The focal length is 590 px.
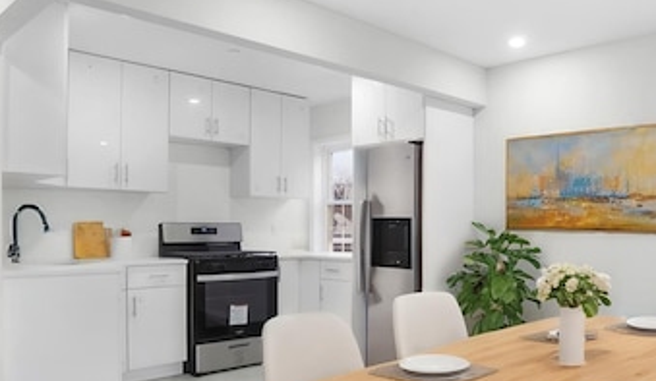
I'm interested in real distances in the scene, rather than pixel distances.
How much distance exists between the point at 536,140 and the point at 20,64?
3.31 metres

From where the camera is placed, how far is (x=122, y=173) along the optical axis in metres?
4.96

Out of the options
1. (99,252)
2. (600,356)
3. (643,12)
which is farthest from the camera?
(99,252)

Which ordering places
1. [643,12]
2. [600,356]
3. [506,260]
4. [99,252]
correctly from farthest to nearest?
[99,252] > [506,260] > [643,12] > [600,356]

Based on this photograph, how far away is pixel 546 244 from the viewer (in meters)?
4.19

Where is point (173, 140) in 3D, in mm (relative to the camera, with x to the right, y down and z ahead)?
(-1317, -424, 5476)

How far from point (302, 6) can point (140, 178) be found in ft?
7.44

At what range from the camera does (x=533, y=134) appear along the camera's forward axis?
4.33 metres

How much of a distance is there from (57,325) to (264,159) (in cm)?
262

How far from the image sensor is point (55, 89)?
3.70 meters

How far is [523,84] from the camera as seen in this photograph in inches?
175

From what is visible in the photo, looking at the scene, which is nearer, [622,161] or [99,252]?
[622,161]

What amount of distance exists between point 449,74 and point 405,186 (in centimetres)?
90

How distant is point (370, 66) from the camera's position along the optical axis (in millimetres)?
3845

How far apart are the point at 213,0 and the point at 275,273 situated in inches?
106

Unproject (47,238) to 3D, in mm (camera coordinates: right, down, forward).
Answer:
(-2129, 393, 4900)

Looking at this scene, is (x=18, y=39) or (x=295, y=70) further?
(x=295, y=70)

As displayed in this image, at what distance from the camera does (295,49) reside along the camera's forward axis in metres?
3.47

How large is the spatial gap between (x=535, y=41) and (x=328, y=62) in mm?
1501

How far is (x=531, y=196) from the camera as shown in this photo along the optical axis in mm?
4271

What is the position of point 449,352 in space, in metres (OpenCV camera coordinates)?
(0.45, 0.59, 2.07)

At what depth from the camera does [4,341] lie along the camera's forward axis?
3396 mm

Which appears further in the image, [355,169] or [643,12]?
[355,169]
